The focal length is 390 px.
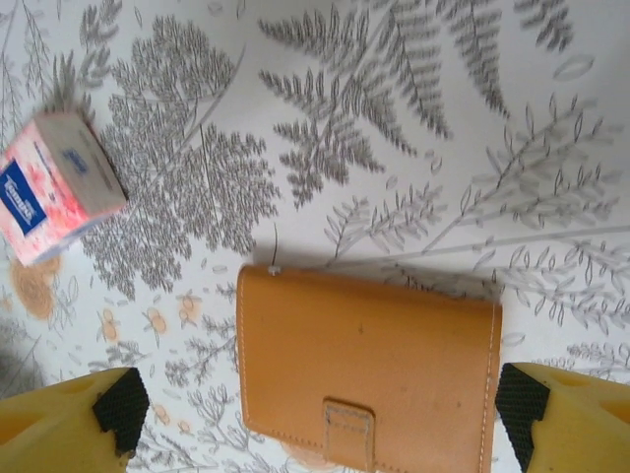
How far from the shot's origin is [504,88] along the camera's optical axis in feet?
0.385

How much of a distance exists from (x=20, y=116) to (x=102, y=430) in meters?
0.222

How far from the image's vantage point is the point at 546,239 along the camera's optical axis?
0.124 meters

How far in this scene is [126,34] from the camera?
17.2cm

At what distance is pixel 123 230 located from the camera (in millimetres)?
210

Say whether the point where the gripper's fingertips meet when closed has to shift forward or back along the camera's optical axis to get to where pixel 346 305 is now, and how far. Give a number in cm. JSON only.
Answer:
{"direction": "forward", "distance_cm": 5.1}

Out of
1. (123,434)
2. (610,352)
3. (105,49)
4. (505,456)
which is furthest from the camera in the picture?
(105,49)

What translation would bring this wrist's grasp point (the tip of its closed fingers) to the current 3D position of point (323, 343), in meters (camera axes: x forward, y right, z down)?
(0.057, 0.001, 0.006)

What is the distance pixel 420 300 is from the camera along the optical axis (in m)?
0.136

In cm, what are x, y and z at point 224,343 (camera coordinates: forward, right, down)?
(20.1, -4.9, 5.6)

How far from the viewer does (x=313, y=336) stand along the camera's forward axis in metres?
0.152

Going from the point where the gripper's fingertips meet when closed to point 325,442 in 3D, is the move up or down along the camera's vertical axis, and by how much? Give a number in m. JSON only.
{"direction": "down", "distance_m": 0.052}

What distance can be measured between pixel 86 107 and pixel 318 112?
0.132 m

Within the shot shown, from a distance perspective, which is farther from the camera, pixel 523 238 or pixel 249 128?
pixel 249 128

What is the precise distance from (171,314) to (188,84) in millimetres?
121

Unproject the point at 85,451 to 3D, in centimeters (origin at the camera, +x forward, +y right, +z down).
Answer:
(7.0, -4.3, 4.0)

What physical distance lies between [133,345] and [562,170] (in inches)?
9.41

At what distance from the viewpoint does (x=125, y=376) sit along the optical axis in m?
0.084

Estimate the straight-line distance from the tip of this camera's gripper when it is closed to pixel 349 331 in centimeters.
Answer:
5.3

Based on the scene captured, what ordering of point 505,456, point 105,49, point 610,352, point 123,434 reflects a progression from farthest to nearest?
point 105,49 > point 505,456 > point 610,352 > point 123,434

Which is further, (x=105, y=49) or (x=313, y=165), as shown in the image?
(x=105, y=49)

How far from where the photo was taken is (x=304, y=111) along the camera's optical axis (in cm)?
14.7

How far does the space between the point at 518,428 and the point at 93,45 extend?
226mm

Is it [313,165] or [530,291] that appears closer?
[530,291]

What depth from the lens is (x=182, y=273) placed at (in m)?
0.199

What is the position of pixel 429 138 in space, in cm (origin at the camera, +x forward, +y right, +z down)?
(13.1, 3.8, -3.3)
